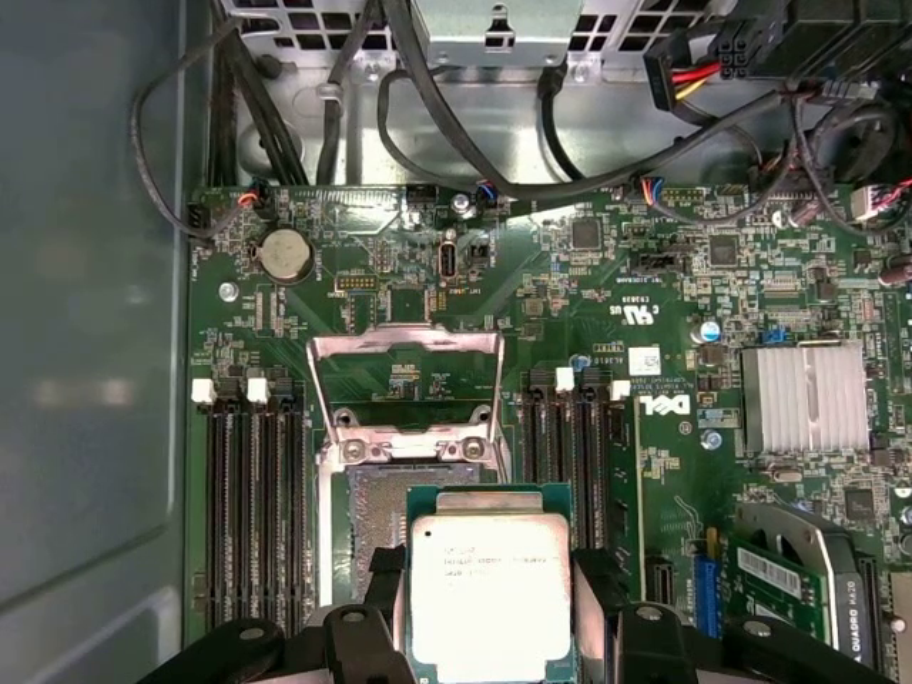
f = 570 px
the heatsink, width
(in centimetres) Roughly is fine.
=> The physical width of the heatsink comes out to 5 cm.
How far into the scene is the green motherboard, counting from the camera in centimetres? Roughly is fine.
=> The camera is separated from the green motherboard by 23 cm.
